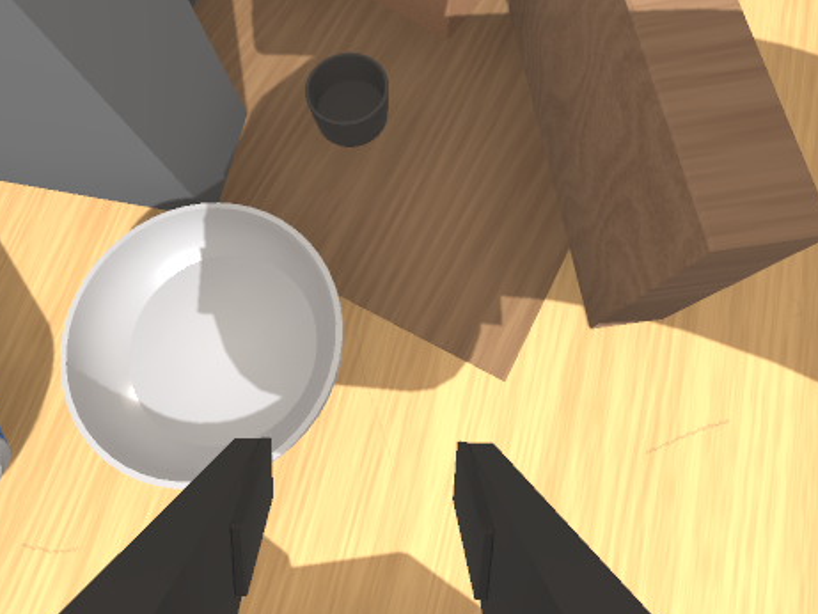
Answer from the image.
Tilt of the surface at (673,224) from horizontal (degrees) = 90
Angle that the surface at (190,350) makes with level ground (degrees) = 0
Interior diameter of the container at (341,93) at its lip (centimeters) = 2.8
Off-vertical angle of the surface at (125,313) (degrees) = 44
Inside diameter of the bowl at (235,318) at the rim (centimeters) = 8.5
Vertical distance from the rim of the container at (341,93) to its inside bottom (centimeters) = 1.3
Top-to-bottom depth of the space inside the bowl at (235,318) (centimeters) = 2.0
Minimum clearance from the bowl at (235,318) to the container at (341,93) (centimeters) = 4.3
